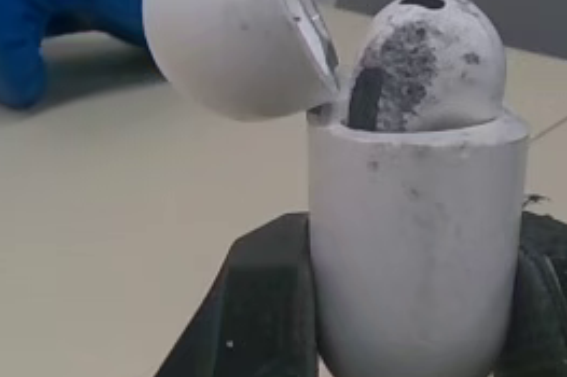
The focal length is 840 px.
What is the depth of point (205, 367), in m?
0.067
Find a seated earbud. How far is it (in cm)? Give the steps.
Location: (423, 61)
Endpoints: (356, 61), (505, 61)
Span in pixels = 505 - 356 = 149 px
Real span ≈ 1.3 cm
Depth = focal length · real span / span in pixels = 840 · 1.3 / 149 = 7.3 cm
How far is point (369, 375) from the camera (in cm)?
7.9
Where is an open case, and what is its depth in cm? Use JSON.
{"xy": [415, 242], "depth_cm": 7.4}
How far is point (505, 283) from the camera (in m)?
0.078
